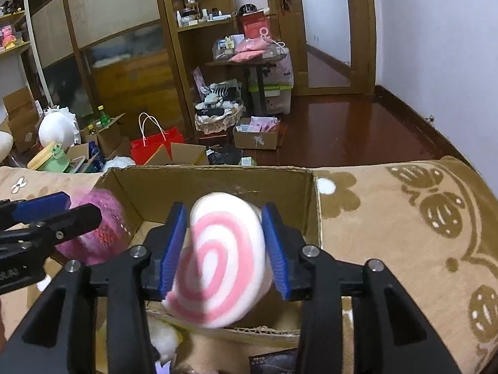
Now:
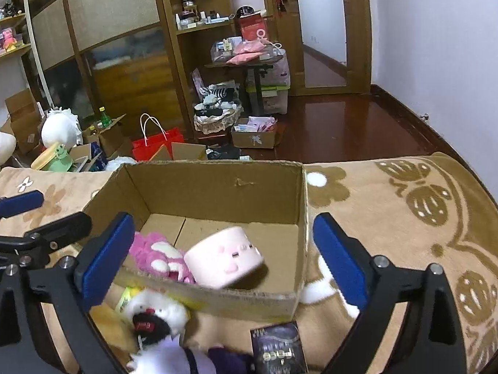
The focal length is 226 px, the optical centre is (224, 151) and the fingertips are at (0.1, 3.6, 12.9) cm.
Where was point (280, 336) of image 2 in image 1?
[282, 366]
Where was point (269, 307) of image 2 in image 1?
[274, 340]
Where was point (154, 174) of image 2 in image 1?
[145, 179]
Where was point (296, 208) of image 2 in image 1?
[303, 219]
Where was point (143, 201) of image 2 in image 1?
[135, 208]
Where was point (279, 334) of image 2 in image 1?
[281, 362]
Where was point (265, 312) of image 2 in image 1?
[268, 341]
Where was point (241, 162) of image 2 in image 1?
[242, 168]
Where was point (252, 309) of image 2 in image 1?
[253, 339]
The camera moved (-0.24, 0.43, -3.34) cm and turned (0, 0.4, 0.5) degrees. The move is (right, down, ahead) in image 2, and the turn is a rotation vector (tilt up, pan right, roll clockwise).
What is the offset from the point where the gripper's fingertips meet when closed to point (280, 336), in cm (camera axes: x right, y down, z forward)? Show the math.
Same point in image 1: (282, 366)
Lens distortion: too large to triangulate
Depth by eye ~ 15.4 cm
Right of the camera ~ 5.3 cm
Down from the camera ~ 17.5 cm
From the fingertips = (right, down, depth) - fingertips = (5.3, 17.5, 15.4) - (0.1, 3.6, 12.9) = (5.2, 13.9, 2.5) cm
Would closing now pinch that exact spot? no
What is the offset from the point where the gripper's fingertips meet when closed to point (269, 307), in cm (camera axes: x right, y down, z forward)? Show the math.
Same point in image 1: (274, 340)
Lens distortion: too large to triangulate
Depth by eye ~ 14.2 cm
Right of the camera ~ 3.6 cm
Down from the camera ~ 12.1 cm
From the fingertips = (right, down, depth) - fingertips = (3.6, 12.1, 14.2) - (0.1, 3.6, 12.9) = (3.5, 8.5, 1.3) cm
Would closing now pinch that exact spot? no
